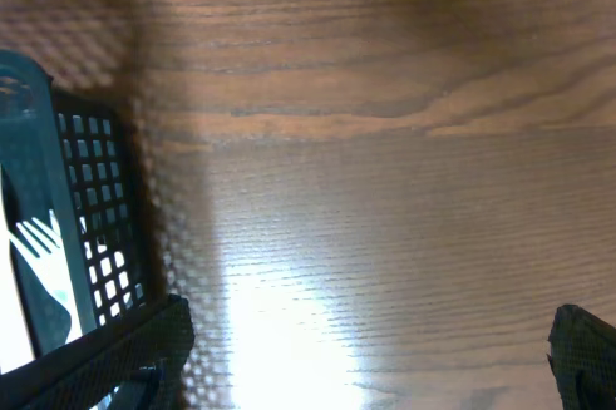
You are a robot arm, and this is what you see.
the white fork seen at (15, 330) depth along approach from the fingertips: 4.6 in
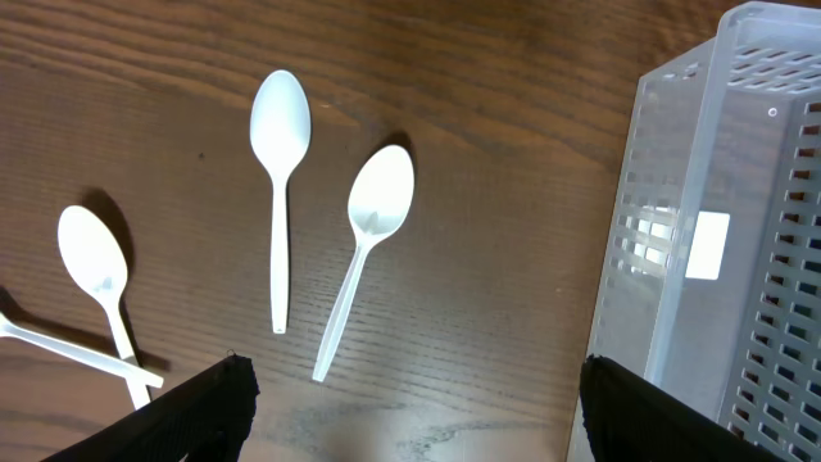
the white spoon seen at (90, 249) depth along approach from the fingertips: 6.2 in
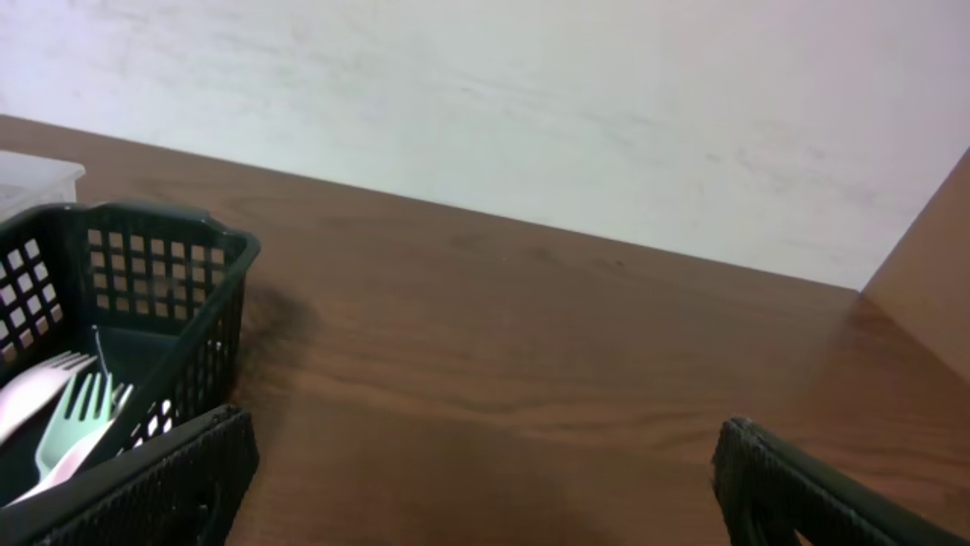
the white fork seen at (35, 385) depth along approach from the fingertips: 5.6 in
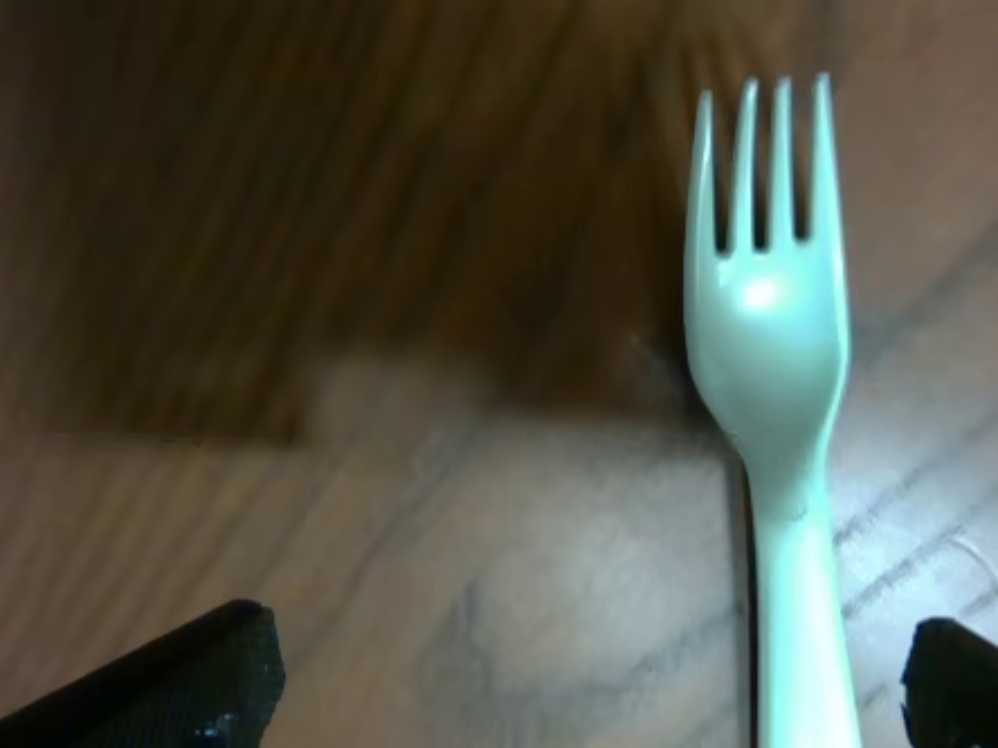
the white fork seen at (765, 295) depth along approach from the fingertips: 1.5 in
